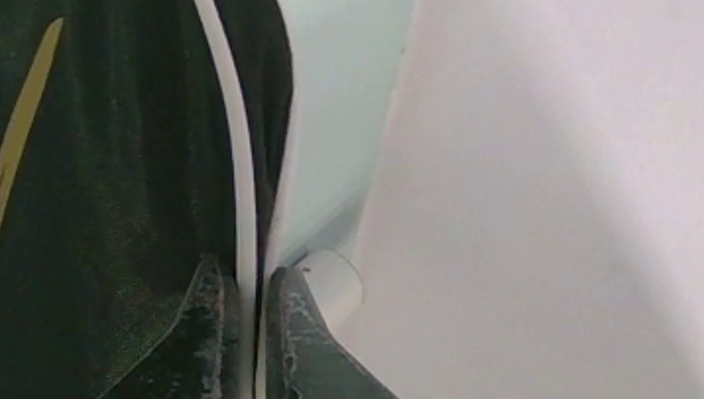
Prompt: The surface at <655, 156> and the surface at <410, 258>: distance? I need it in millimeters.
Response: 290 mm.

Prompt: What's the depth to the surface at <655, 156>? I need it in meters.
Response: 0.654 m.

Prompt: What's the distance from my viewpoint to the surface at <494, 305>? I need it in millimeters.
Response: 838 mm.

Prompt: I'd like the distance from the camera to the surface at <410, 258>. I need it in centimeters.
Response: 87.2 cm.

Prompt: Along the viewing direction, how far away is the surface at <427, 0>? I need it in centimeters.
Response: 69.6 cm.

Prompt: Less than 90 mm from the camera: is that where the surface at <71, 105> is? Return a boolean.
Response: False

